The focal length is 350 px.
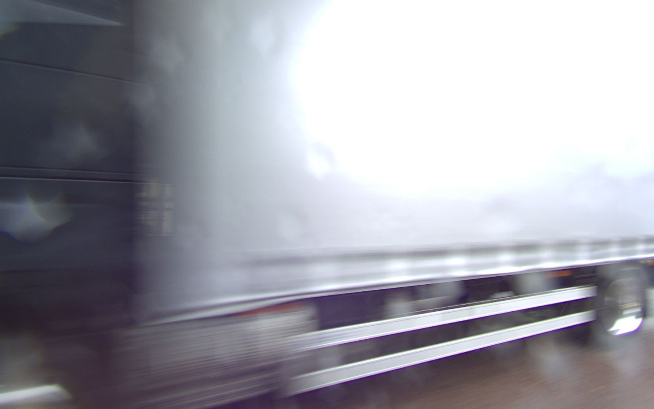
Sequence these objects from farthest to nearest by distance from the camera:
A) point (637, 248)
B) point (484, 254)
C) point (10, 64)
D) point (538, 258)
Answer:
1. point (637, 248)
2. point (538, 258)
3. point (484, 254)
4. point (10, 64)

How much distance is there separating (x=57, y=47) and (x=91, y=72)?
0.15 m

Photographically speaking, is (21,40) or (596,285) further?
(596,285)

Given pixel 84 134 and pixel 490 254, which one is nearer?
pixel 84 134

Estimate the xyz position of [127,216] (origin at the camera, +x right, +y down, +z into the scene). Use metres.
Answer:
(-0.96, 0.06, 1.71)

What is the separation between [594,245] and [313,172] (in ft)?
10.6

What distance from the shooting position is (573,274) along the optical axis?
328cm

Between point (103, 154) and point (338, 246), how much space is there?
4.36 feet

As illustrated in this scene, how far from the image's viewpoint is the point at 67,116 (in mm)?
1600

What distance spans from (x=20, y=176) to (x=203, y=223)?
77 centimetres

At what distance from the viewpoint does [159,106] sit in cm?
175

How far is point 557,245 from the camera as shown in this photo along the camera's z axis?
10.7 ft

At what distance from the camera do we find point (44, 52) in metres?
1.54

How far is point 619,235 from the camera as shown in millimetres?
3774

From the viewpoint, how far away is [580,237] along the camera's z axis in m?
3.30

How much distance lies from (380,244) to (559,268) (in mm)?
2017

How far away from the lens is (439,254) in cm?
261

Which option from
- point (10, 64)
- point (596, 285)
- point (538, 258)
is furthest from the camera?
point (596, 285)

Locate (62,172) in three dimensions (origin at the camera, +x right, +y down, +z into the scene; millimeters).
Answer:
(-1177, -134, 1585)

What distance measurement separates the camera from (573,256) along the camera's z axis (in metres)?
3.29

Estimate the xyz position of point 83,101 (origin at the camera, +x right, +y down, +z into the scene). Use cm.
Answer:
(-110, -45, 161)

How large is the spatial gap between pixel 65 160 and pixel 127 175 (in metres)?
0.24

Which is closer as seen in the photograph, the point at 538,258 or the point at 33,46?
the point at 33,46
